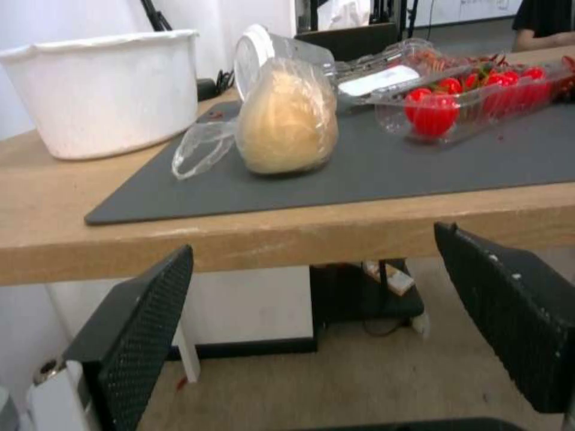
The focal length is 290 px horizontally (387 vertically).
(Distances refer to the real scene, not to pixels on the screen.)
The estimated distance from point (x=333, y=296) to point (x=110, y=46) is one thousand fifty-four millimetres.
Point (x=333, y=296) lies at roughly one thousand two hundred five millimetres from the camera.
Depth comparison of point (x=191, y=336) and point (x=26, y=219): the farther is point (x=191, y=336).
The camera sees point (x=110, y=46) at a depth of two hundred eighty-seven millimetres.
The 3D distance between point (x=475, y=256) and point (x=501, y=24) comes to three thousand fifty-two millimetres.
